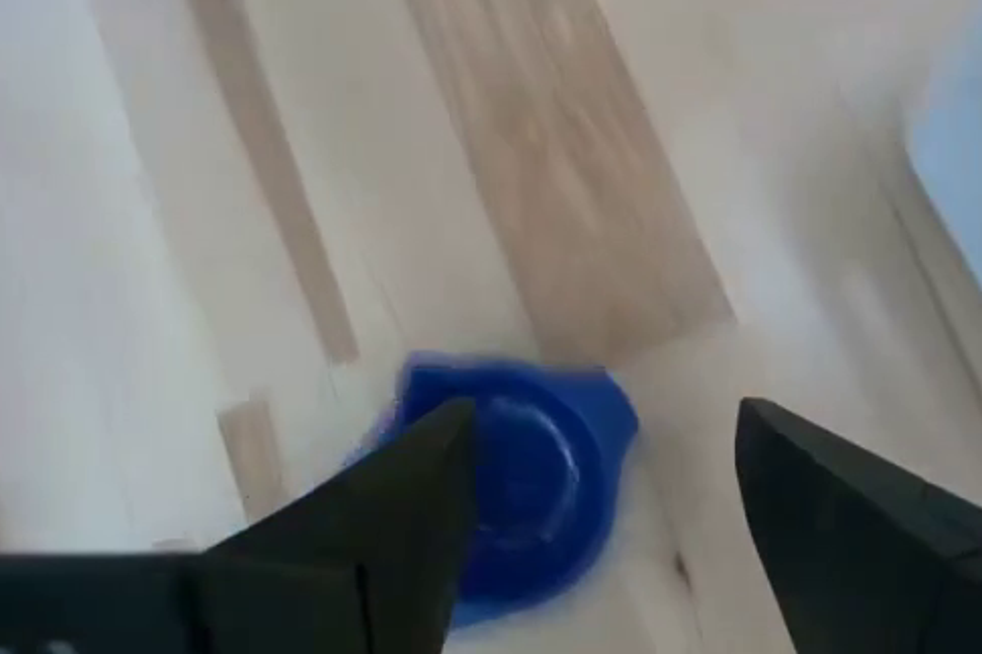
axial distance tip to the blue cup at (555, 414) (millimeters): 21
